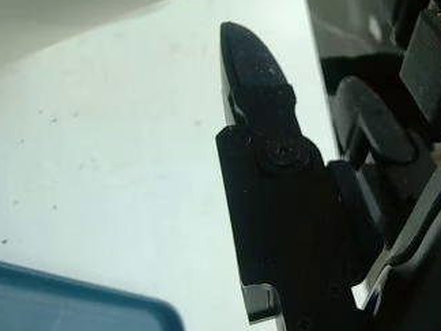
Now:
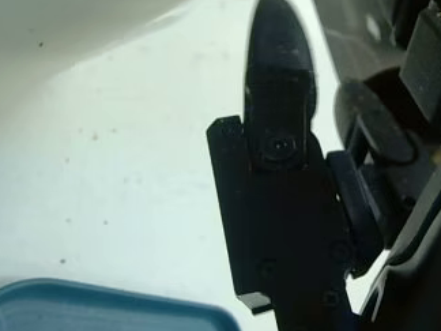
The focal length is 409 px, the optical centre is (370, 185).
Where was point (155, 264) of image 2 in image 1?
[103, 252]
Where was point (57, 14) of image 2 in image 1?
[1, 15]
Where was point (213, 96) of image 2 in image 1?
[185, 88]
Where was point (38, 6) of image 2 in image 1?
out of view
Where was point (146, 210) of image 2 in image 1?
[100, 197]
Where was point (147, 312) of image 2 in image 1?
[87, 300]
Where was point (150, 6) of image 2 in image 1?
[96, 15]
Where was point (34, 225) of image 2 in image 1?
out of view
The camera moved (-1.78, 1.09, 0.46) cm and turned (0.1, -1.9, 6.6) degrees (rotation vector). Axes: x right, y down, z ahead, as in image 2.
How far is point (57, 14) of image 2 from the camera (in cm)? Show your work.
Same point in image 1: (1, 15)
Lens distortion: too large to triangulate
Depth by eye ≈ 10.6 cm
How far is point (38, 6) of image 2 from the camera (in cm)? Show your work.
Same point in image 1: out of view, so can't triangulate
Depth by eye ≈ 10.2 cm
